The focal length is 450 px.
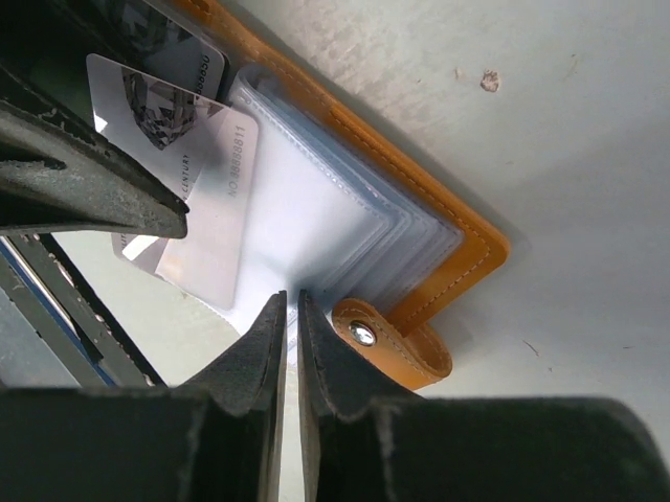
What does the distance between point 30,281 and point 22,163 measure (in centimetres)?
24.3

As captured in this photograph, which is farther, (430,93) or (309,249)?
(309,249)

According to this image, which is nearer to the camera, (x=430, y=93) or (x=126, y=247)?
(x=430, y=93)

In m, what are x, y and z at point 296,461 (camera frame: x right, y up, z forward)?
(-0.021, -0.114, 0.243)

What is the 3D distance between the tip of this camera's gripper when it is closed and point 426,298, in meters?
0.044

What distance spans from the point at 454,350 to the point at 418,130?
0.071m

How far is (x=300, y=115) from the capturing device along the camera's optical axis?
118 millimetres

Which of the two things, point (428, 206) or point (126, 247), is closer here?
point (428, 206)

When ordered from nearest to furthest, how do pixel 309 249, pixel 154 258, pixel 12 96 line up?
pixel 12 96 → pixel 309 249 → pixel 154 258

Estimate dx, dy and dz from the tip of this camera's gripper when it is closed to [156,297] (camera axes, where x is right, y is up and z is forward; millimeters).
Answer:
(-77, -7, 77)

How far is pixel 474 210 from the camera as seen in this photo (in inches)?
4.60

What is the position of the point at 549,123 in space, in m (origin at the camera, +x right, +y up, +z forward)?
(0.045, 0.027, 0.099)

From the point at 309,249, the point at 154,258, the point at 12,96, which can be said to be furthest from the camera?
the point at 154,258

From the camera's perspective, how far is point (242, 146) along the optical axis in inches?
4.90

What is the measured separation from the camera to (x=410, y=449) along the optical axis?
31 mm

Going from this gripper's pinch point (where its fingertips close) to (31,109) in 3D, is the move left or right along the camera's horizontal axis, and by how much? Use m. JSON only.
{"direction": "left", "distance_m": 0.055}

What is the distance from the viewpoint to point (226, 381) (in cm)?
7.7

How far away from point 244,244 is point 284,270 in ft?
0.052

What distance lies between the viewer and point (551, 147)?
0.332ft

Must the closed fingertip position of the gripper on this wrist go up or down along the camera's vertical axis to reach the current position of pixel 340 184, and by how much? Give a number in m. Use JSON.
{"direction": "up", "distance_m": 0.034}

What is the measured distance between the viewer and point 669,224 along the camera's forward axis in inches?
3.88

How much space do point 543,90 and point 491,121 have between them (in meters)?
0.012

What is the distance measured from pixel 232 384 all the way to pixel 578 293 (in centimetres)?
8.8

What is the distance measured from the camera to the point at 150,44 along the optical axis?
126mm

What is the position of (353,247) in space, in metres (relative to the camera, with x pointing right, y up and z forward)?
(0.005, 0.001, 0.125)

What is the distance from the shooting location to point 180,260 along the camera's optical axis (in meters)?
0.165
